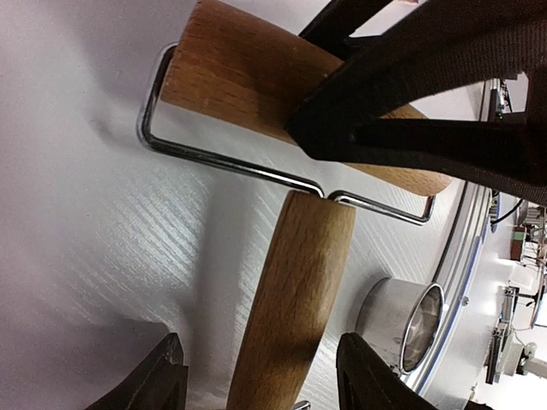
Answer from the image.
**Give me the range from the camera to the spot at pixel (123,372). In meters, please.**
~0.084 m.

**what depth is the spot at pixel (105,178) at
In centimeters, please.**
~8.3 cm.

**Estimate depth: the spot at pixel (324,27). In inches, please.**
~2.9 in.

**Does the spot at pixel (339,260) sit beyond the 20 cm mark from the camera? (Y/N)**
N.

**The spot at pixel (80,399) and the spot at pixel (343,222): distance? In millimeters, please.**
~112 mm.

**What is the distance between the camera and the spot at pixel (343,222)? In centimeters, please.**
~8.1 cm.

